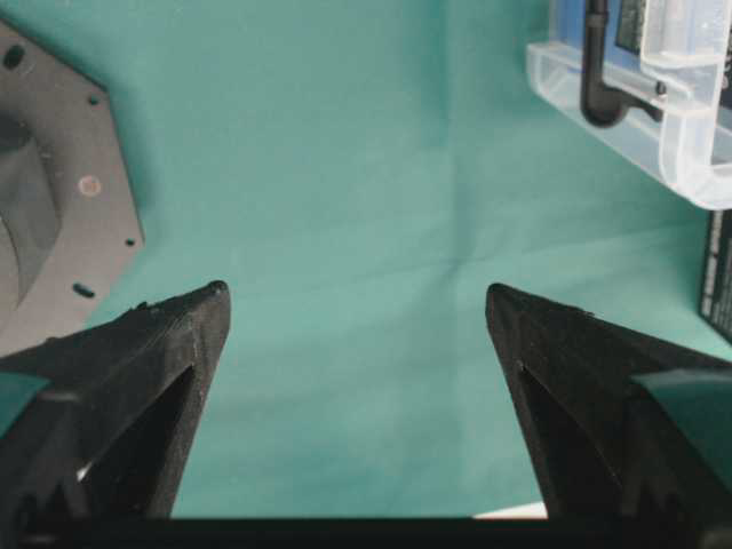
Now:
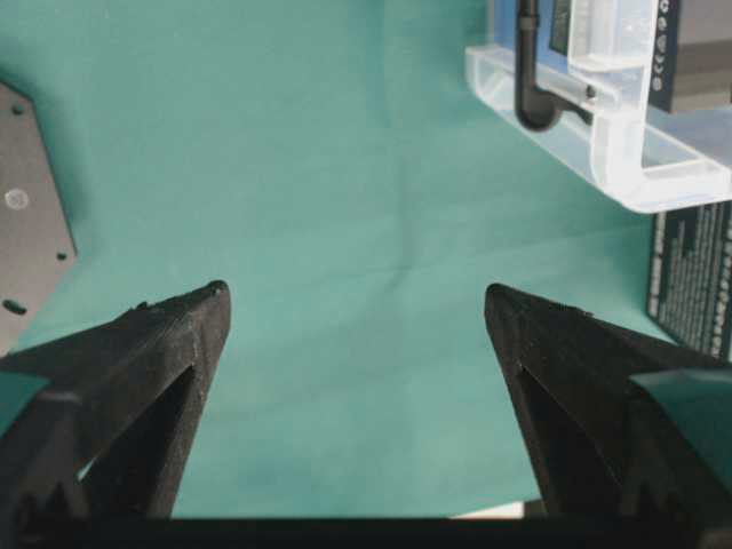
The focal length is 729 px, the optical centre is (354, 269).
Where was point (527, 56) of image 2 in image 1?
[595, 53]
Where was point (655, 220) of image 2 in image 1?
[711, 219]
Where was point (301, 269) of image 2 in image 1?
[357, 261]
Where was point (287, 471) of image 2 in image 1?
[336, 460]
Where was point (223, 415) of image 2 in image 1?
[276, 403]
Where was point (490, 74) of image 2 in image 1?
[551, 71]
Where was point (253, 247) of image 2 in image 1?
[312, 238]
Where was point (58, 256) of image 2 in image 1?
[127, 242]
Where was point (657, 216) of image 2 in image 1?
[712, 216]
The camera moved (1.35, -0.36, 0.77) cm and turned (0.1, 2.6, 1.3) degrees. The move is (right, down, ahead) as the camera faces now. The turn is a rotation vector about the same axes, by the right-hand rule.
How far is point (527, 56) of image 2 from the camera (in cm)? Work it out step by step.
In image 1: (595, 53)
Lens distortion: small
With the camera's turn undone = (595, 53) rotated by (-0.1, -2.6, -1.3) degrees = (554, 52)
Disparity in x = 554 - 527 = 27 px
Pixels from centre = 554 - 354 = 200 px
Depth = (focal length * move right - pixels from centre * move ahead) / disparity = (729 * 1.35 - 200 * 0.77) / 27 = (984.15 - 154) / 27 = 830.15 / 27 = 30.7 cm
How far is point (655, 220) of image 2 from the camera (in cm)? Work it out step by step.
In image 1: (711, 219)
Lens distortion: small
With the camera's turn undone = (711, 219) rotated by (-0.1, -2.6, -1.3) degrees = (670, 214)
Disparity in x = 670 - 655 = 15 px
Pixels from centre = 670 - 354 = 316 px
Depth = (focal length * move right - pixels from centre * move ahead) / disparity = (729 * 1.35 - 316 * 0.77) / 15 = (984.15 - 243.32) / 15 = 740.83 / 15 = 49.4 cm
